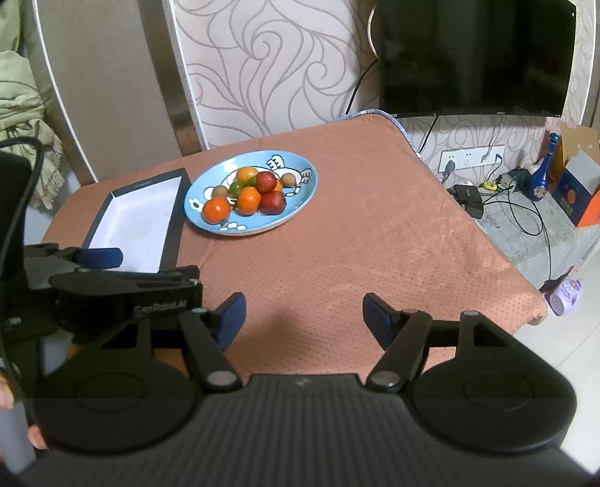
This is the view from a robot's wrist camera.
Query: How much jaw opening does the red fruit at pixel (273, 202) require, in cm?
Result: 3.6 centimetres
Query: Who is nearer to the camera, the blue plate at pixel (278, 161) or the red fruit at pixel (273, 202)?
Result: The red fruit
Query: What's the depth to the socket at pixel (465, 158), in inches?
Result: 35.3 inches
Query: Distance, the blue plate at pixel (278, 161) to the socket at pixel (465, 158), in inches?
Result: 31.2 inches
